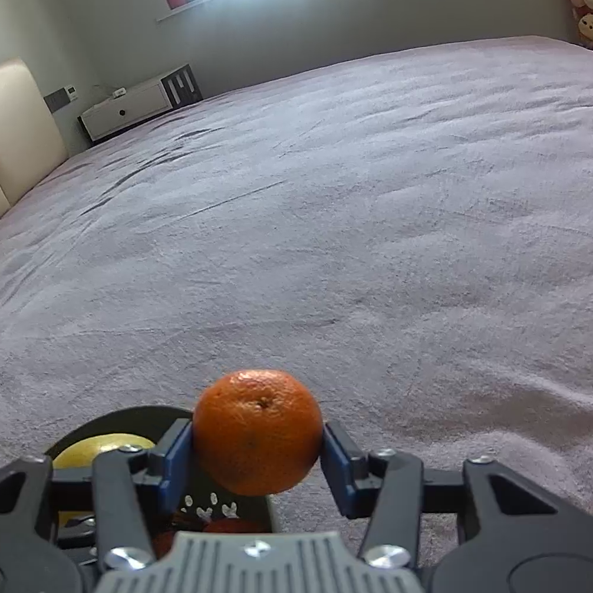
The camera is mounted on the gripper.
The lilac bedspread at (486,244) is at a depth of 36.6 centimetres.
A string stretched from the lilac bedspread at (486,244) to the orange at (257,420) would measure 33.4 centimetres.
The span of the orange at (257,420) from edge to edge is 4.0 centimetres.
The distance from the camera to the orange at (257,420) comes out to 12.7 centimetres.
